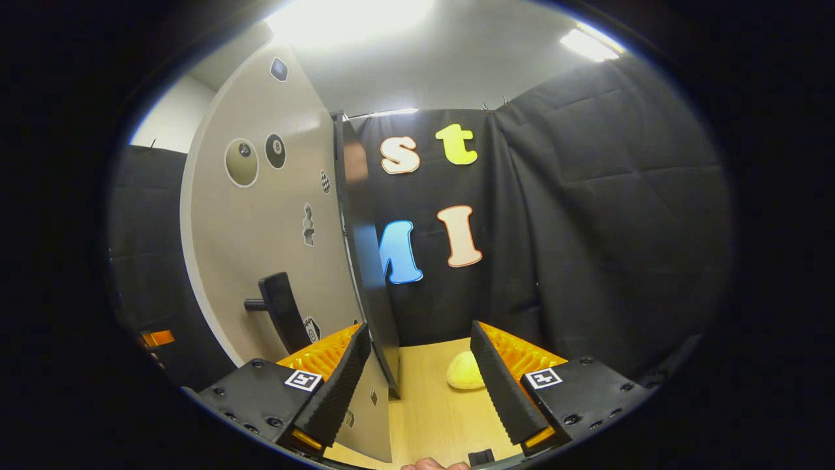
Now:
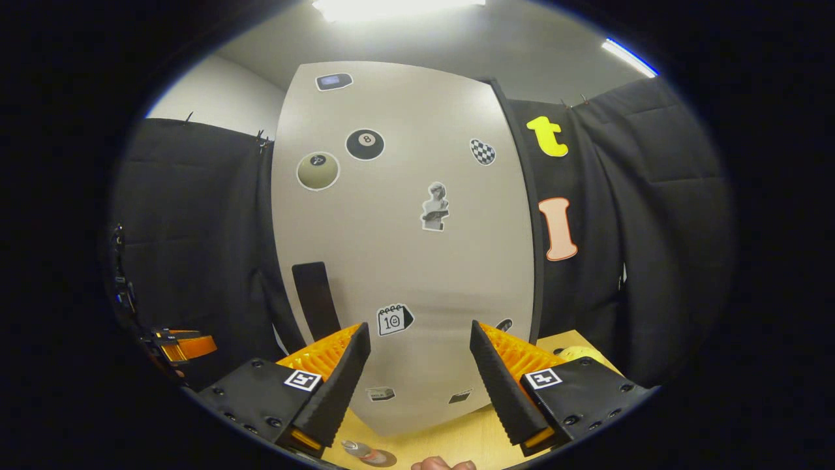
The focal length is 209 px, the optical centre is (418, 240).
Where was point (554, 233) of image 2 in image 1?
[455, 240]
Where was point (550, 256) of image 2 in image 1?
[452, 262]
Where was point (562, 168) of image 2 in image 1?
[468, 175]
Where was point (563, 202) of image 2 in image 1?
[466, 210]
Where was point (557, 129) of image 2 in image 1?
[468, 136]
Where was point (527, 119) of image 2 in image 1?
[437, 128]
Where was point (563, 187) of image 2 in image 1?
[467, 195]
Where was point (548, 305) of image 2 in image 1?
[456, 308]
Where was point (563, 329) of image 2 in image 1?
hidden
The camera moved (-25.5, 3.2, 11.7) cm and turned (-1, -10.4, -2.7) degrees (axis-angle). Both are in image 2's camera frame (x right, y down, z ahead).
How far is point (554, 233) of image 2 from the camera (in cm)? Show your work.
Same point in image 1: (455, 240)
Lens distortion: too large to triangulate
Estimated depth ≈ 77.1 cm
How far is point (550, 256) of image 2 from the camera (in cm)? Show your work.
Same point in image 1: (452, 262)
Lens distortion: too large to triangulate
Estimated depth ≈ 77.0 cm
